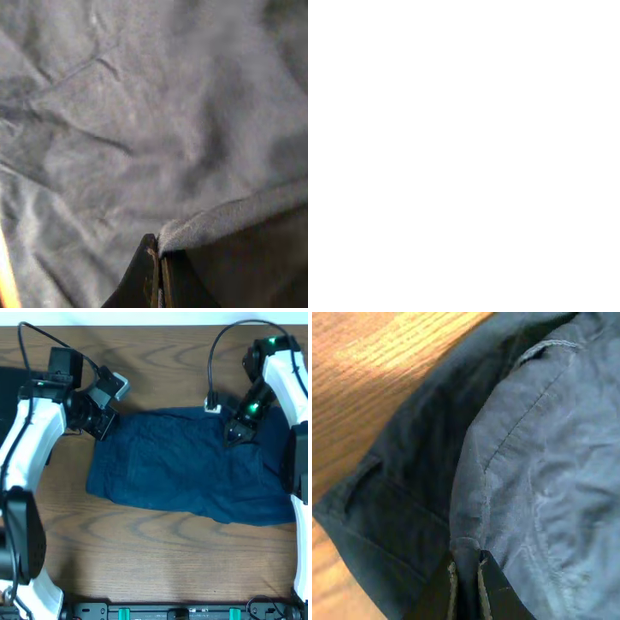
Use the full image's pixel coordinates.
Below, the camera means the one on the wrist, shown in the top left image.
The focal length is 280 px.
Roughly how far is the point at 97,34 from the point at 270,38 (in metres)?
0.095

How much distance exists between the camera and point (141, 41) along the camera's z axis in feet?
0.454

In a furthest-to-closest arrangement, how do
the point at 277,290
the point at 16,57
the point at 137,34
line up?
1. the point at 16,57
2. the point at 137,34
3. the point at 277,290

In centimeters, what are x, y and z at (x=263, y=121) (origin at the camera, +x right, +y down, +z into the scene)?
(4.3, -1.3, 10.9)

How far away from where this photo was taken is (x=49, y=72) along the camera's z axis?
0.602 ft

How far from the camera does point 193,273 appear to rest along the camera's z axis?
0.216 feet

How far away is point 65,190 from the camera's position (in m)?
0.186

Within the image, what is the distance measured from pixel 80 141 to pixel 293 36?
128mm

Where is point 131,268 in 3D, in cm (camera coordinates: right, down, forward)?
(-0.6, 2.8, 6.8)

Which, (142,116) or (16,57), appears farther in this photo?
(16,57)

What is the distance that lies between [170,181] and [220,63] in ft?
0.194

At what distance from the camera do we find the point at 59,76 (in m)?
0.179

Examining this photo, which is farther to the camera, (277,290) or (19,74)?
(19,74)

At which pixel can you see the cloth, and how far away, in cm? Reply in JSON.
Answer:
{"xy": [142, 120], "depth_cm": 14.6}

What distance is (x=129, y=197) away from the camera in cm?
15.4

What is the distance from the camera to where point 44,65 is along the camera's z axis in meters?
0.186

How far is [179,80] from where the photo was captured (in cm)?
13.0
